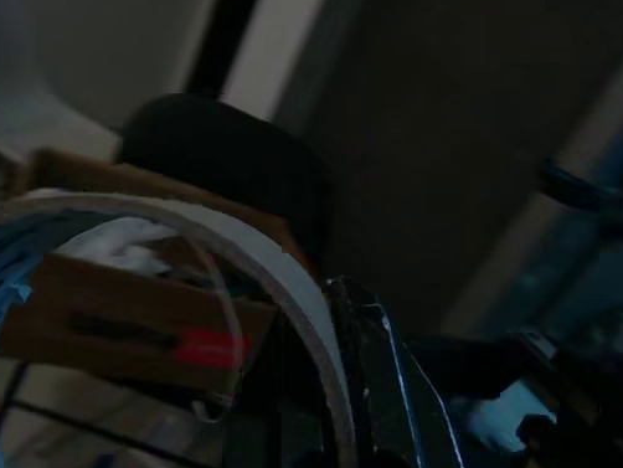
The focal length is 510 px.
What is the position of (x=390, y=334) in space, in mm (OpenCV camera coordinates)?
(12, 15, 79)

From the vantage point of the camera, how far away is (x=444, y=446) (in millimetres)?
66

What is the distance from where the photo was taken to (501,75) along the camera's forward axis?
931 millimetres

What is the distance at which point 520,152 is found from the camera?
35.79 inches

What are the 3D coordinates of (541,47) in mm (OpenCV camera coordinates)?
(403, -327, 903)

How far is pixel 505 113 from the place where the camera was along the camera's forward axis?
0.926m

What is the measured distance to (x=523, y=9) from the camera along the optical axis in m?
0.919

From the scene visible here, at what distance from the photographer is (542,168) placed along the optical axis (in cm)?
88.9

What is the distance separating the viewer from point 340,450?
6.8 centimetres

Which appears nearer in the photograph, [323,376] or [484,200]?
[323,376]

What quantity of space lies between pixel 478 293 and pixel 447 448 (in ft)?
2.972

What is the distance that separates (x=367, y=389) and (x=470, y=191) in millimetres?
929

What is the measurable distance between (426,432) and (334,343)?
0.69 inches

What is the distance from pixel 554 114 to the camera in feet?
2.920

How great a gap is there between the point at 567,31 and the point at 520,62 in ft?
0.281

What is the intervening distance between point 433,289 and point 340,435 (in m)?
0.931

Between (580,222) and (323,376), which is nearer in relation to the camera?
(323,376)

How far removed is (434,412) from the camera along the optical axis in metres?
0.070

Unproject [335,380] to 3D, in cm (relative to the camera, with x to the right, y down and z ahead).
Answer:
(0.3, 2.0, 7.0)
